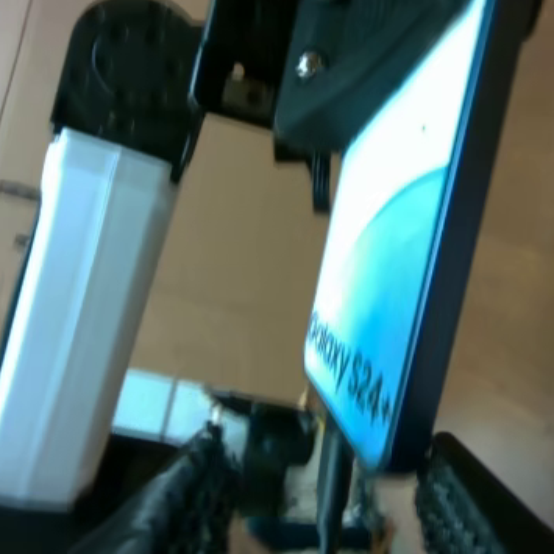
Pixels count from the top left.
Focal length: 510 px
How far off are the gripper fingertips from the phone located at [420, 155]?
[a] 4.4 inches [b] 0.7 inches [c] 2.4 inches [d] 1.3 inches
Answer: [c] 2.4 inches
